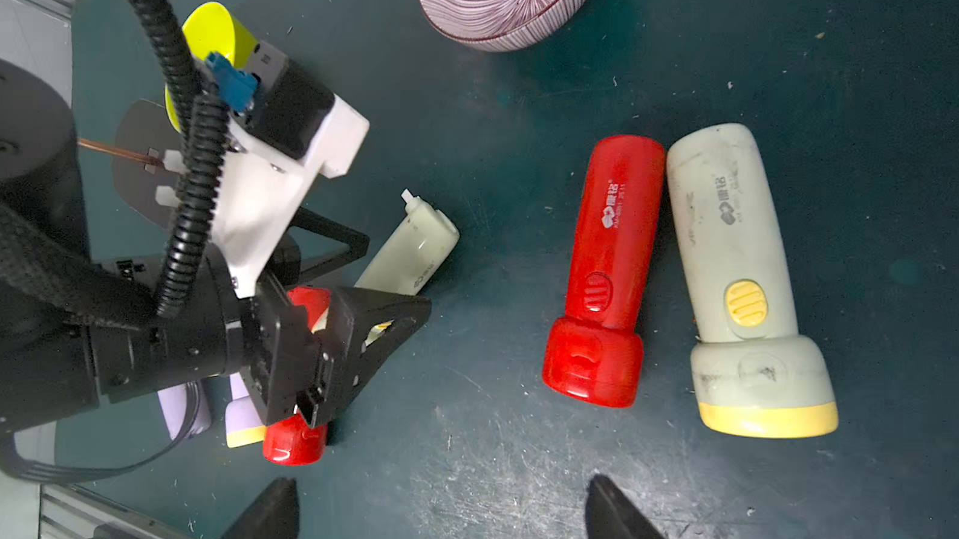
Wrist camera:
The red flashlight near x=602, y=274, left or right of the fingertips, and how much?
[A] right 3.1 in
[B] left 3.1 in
A

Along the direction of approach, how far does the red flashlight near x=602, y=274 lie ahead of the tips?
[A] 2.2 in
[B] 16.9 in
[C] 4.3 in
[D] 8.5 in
C

